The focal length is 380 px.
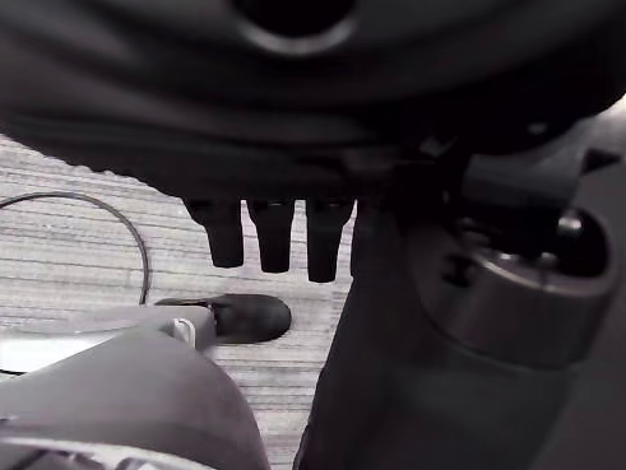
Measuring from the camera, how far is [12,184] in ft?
1.626

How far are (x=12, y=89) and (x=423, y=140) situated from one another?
6.2cm

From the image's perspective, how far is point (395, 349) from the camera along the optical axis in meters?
0.061

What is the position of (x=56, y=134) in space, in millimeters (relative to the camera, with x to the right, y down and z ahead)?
(-43, -17, 67)

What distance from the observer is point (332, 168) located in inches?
2.60

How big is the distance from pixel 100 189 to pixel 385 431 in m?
0.547

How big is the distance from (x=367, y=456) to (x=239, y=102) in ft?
0.210

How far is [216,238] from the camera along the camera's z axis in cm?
13.3

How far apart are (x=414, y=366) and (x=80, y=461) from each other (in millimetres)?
60

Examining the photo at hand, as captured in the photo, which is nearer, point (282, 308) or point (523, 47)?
point (523, 47)

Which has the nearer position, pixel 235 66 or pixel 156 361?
pixel 235 66

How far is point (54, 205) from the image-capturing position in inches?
19.75

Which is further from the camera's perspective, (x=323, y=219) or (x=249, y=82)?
(x=323, y=219)

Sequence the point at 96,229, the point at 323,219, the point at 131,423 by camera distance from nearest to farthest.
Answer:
the point at 131,423
the point at 323,219
the point at 96,229

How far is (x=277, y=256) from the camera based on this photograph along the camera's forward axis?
0.176m

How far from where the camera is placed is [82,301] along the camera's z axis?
0.489 meters

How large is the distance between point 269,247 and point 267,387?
479 mm

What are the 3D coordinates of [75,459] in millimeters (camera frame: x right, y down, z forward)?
(-42, 39, 65)

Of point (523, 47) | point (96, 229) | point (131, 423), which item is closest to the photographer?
point (523, 47)

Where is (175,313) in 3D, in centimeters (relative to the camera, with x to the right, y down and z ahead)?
(-12.1, 7.0, 33.7)

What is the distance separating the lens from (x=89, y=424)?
77 mm

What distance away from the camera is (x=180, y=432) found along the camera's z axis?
0.081m

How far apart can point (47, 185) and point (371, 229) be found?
561mm
